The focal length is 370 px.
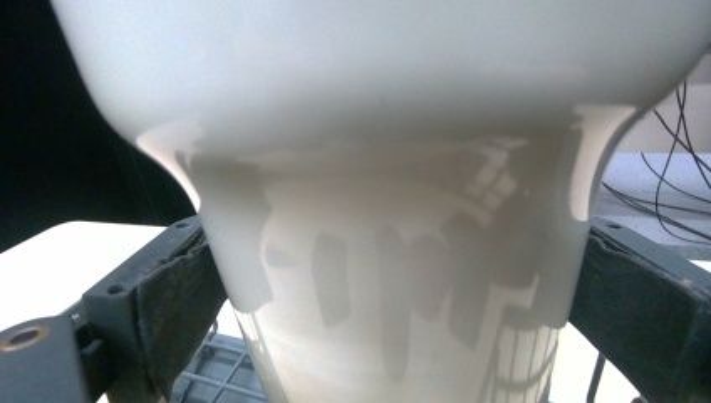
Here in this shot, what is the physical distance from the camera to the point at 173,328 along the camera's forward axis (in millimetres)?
69

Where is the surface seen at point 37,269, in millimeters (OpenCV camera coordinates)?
(-345, 74, 394)

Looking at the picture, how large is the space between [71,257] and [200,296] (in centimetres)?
44.2

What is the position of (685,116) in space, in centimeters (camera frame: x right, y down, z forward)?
(117.3, -30.0, 128.7)

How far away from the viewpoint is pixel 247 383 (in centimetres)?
20.2

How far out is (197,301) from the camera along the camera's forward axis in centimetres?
7.6

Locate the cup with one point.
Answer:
(394,252)

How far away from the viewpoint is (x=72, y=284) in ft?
1.189

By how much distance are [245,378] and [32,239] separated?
433mm

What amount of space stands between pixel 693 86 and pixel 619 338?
1659 mm

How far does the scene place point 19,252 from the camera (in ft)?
1.413

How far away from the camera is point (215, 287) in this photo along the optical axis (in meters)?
0.082

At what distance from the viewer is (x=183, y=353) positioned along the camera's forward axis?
72mm

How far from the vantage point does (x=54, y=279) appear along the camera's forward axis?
374mm
